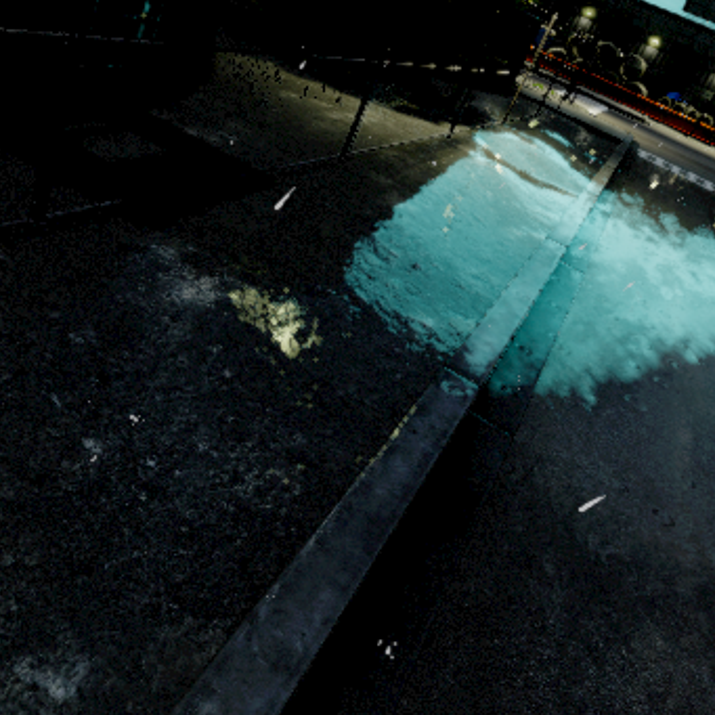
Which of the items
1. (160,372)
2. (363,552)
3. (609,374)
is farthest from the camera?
(609,374)

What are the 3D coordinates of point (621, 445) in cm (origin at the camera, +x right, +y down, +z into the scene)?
(231, 73, 600)

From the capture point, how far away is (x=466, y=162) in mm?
12492

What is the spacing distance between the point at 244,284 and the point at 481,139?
11147mm

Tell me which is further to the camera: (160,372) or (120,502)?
(160,372)

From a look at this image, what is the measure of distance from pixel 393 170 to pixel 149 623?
8027mm

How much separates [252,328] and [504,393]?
2203mm

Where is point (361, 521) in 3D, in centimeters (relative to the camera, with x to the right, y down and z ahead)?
(3, 83, 367)

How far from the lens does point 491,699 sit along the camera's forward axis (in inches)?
138

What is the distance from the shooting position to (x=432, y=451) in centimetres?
438

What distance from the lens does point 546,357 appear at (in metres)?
6.71

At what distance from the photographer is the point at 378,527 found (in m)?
3.68

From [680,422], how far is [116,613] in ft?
18.4

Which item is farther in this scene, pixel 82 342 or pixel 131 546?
pixel 82 342

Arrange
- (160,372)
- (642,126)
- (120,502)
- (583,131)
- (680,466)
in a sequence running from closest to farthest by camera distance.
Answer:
(120,502), (160,372), (680,466), (583,131), (642,126)

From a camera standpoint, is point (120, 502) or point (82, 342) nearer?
point (120, 502)

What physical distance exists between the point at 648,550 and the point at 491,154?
1116 cm

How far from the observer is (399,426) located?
4.46m

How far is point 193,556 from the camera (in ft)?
12.2

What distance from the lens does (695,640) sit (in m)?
4.38

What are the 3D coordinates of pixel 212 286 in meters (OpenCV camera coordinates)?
(-1.16, -0.60, 5.39)

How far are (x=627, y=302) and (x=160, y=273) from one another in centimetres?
680

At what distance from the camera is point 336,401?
17.2 ft
